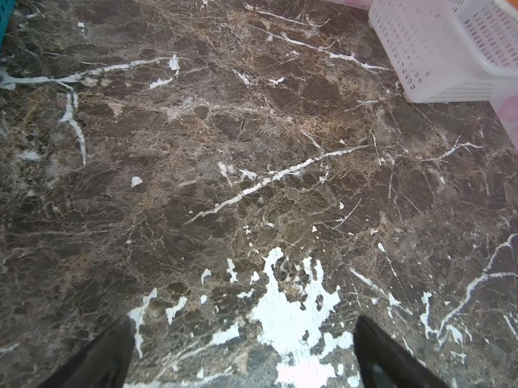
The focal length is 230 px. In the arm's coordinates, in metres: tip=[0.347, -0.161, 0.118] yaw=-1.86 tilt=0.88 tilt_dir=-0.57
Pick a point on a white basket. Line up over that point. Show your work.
White basket: at (462, 55)
Where the gripper would land: (197, 311)
Gap right in the image ≈ 0.310 m
Gap up in the image ≈ 0.280 m
Image right, in the arm's axes = (cos(yaw), sin(yaw)) = (cos(-1.86), sin(-1.86)) = (-0.285, -0.958)
Image up, in the arm's axes = (-sin(yaw), cos(yaw)) = (0.958, -0.285)
Move = gap right × image right + gap up × image up = 0.310 × (-0.285, -0.958) + 0.280 × (0.958, -0.285) = (0.180, -0.377) m
New position = tip + move = (0.347, -0.161) + (0.180, -0.377) = (0.527, -0.538) m
Length of the move = √(0.180² + (-0.377)²) = 0.418 m
Lined up already (within 0.02 m)? 0.418 ≥ 0.02, so no
